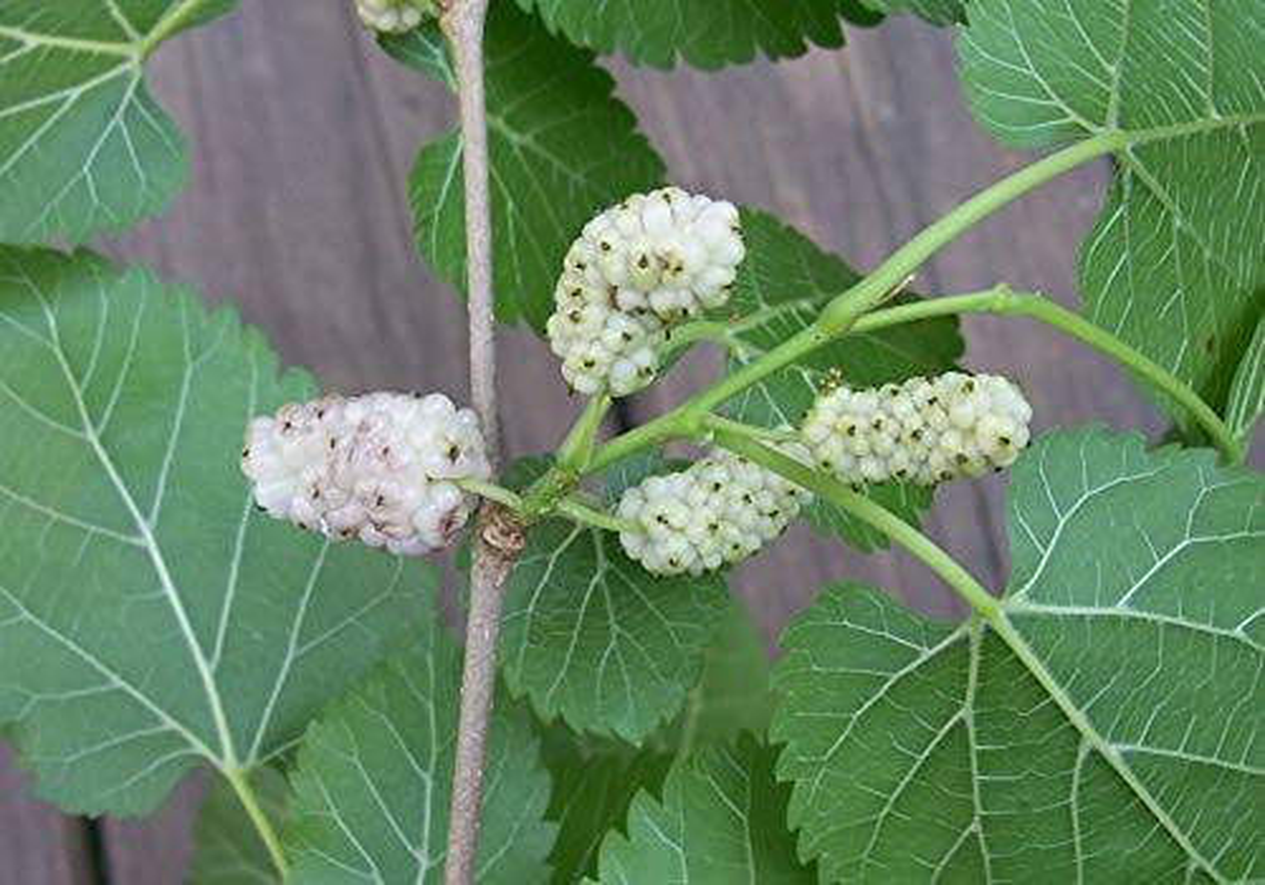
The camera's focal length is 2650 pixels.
Q: Tell me how wide the unripe mulberry at (x=368, y=469) is.
A: 1.4 cm
Q: Could you tell me how long the unripe mulberry at (x=368, y=469) is in the real world?
A: 2.3 cm
Q: How wide is the heart-shaped leaf at (x=603, y=633) from the gripper's point of view?
A: 2.3 cm
Q: Find the real distance, not the image one, between the green leaf at (x=858, y=357) and the heart-shaped leaf at (x=603, y=633).
A: 4.6 cm
